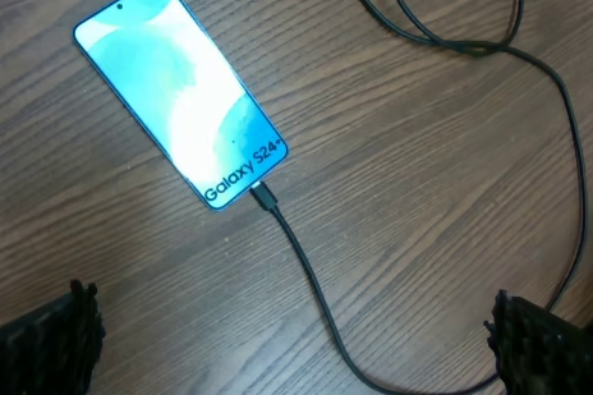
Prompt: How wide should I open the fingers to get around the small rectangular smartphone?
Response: Approximately 74 mm

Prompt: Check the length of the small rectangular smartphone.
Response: Approximately 155 mm

